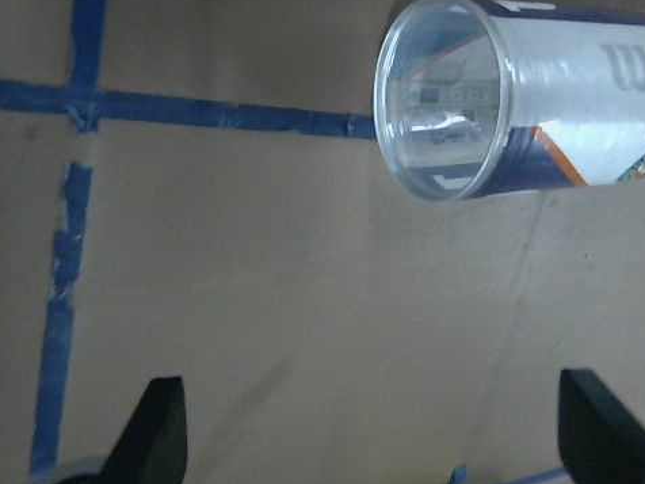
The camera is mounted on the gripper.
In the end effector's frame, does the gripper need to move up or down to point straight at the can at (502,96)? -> up
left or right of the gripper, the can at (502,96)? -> right
